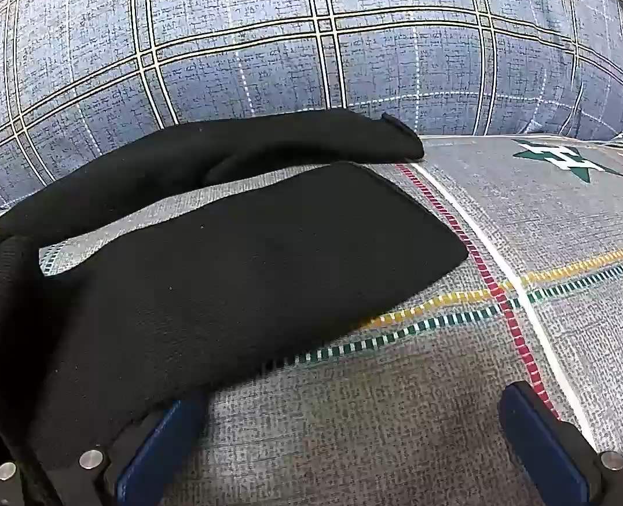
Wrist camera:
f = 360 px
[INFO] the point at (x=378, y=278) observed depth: 136 mm
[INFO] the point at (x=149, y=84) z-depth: 270 mm
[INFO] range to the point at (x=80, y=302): 139 mm
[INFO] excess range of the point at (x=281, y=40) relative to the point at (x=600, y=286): 139 mm
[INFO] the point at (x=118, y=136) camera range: 293 mm
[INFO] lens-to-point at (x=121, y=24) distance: 239 mm
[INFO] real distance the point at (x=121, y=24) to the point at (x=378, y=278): 315 mm
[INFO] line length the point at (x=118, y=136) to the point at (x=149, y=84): 59 mm
